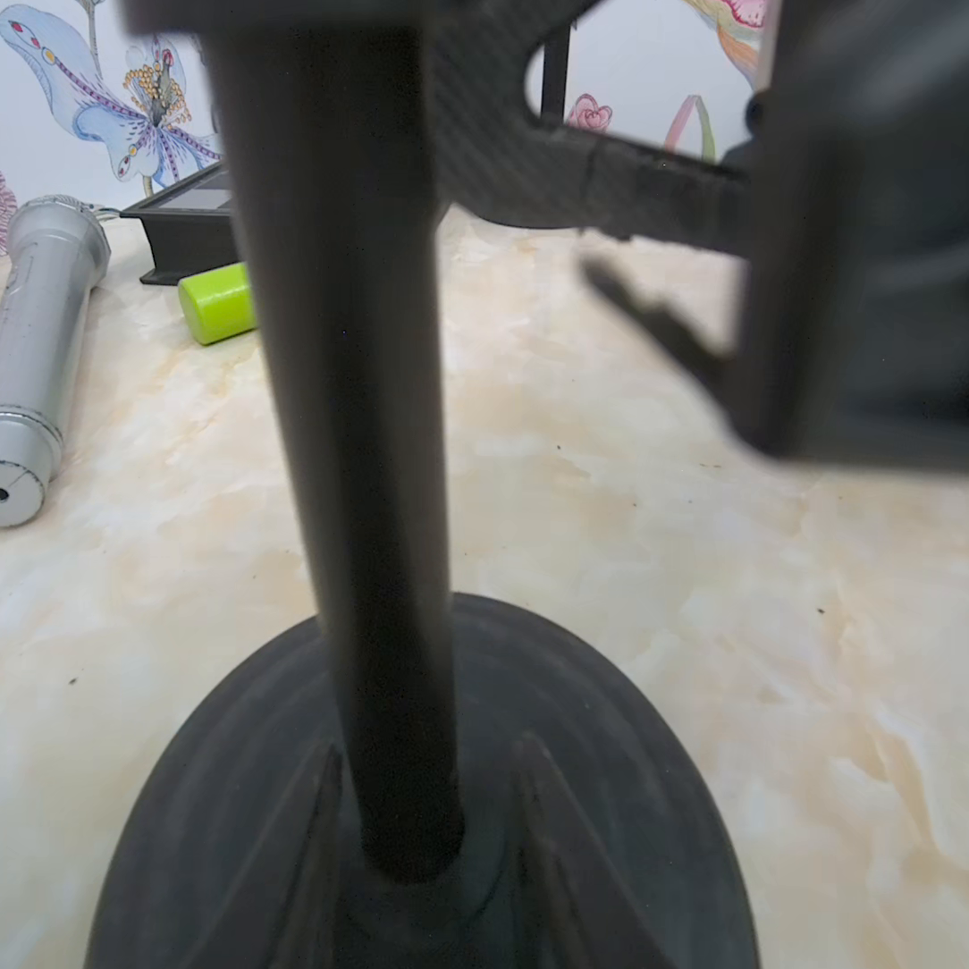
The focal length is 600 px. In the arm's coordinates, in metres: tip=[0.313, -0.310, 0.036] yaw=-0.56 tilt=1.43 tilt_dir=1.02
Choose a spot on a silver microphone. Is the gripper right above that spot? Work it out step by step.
Silver microphone: pixel (10, 434)
Where the gripper would land: (437, 883)
Error right in the image: about -0.138 m
Error up in the image: about 0.112 m
Image right, in the arm's axes = (cos(yaw), sin(yaw)) = (cos(-0.56), sin(-0.56)) = (0.847, -0.531)
Image up, in the arm's axes = (-sin(yaw), cos(yaw)) = (0.531, 0.847)
Move = error right * image right + error up * image up = -0.138 * (0.847, -0.531) + 0.112 * (0.531, 0.847) = (-0.057, 0.168) m
Target = tip + move = (0.313, -0.310) + (-0.057, 0.168) = (0.256, -0.142) m
Length of the move = sqrt((-0.057)^2 + 0.168^2) = 0.177 m
Lined up (within 0.02 m)? 0.177 >= 0.02, so no
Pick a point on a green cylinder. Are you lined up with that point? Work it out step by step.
Green cylinder: pixel (218, 311)
Where the gripper would land: (437, 883)
Error right in the image: about -0.101 m
Error up in the image: about 0.218 m
Image right, in the arm's axes = (cos(yaw), sin(yaw)) = (cos(-0.56), sin(-0.56)) = (0.847, -0.531)
Image up, in the arm's axes = (-sin(yaw), cos(yaw)) = (0.531, 0.847)
Move = error right * image right + error up * image up = -0.101 * (0.847, -0.531) + 0.218 * (0.531, 0.847) = (0.030, 0.238) m
Target = tip + move = (0.313, -0.310) + (0.030, 0.238) = (0.343, -0.072) m
Length of the move = sqrt(0.030^2 + 0.238^2) = 0.240 m
Lined up (within 0.02 m)? 0.240 >= 0.02, so no
